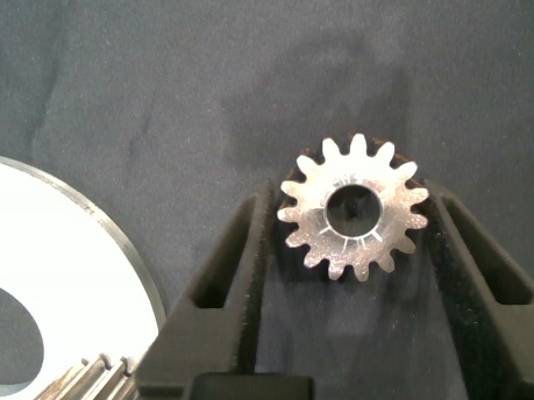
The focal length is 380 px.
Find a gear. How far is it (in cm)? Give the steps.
Pixel: (355, 179)
Edge pixels: (327, 258), (385, 143)
Size in the image = sqrt((385 - 327)**2 + (258 - 143)**2) = 129 px
Real size ~ 3.8 cm
Distance = focal length * real size / size in the image = 380 * 3.8 / 129 = 11.2 cm
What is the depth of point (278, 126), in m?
0.124
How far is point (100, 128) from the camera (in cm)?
12.6
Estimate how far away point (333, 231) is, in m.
0.113
